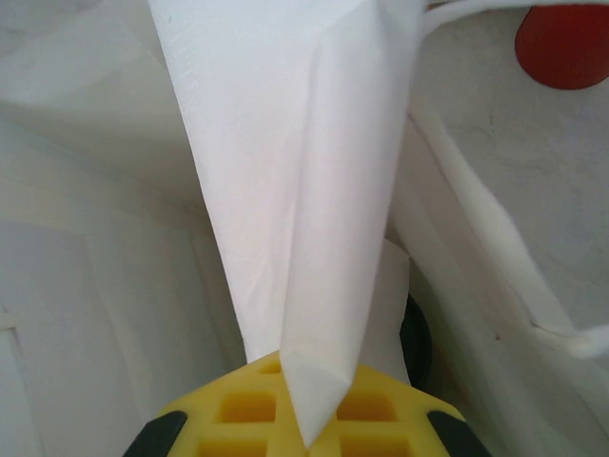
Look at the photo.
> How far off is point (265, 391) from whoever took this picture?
It's about 7.0 cm away.
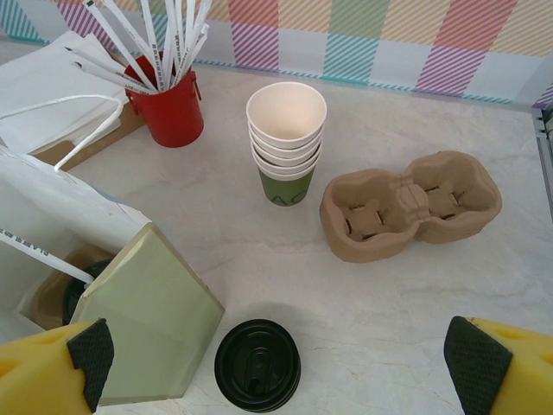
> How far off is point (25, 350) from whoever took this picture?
It's about 7.3 cm away.
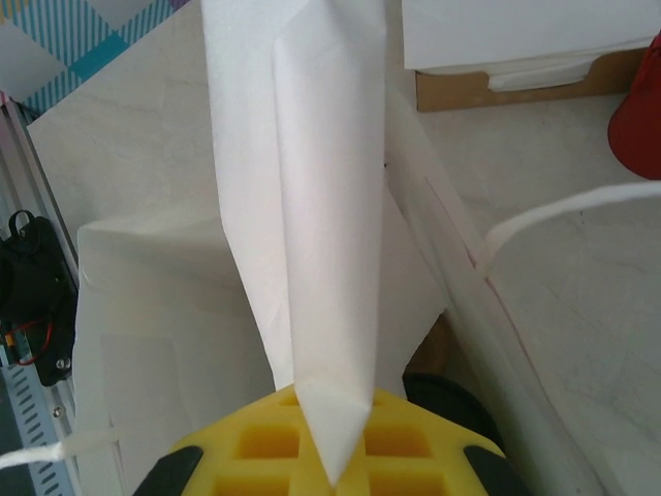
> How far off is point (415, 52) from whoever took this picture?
It's about 35.8 cm away.
